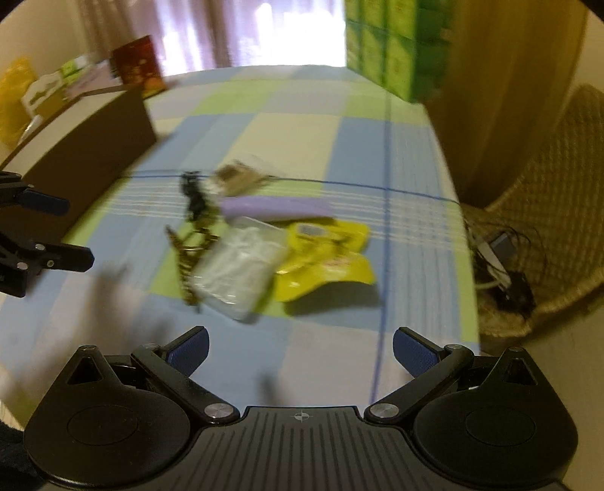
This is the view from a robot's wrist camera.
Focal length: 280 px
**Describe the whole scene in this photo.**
A black gripper reaches over a table with a checked cloth in blue, green and cream. A small group of items lies in the middle, including a purple tube, a crinkled yellow packet and a clear plastic-wrapped item. Around them are a brown box on the left, green boxes at the back, a wicker chair on the right and a bright curtained window behind.

**Say the depth of the purple tube near (275, 208). A rough figure will do.**
Estimated at 29 cm.

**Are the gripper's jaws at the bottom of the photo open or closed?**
The gripper's jaws are open, with a wide gap between them.

**Is the spot near (188, 257) farther from the camera than the point at (236, 357)?**
Yes.

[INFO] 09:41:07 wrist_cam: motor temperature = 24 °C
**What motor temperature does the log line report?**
The log line reports a motor temperature of 24 °C.

**I want to know how far the spot near (188, 257) is from the purple tube near (275, 208). A rough figure will do.**
Just about 10 cm.

**Distance of the brown box near (87, 139) relative to the yellow packet near (328, 260)? A rough figure will do.**
About 38 cm apart.

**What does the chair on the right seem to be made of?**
The chair seems to be made of woven wicker or rattan.

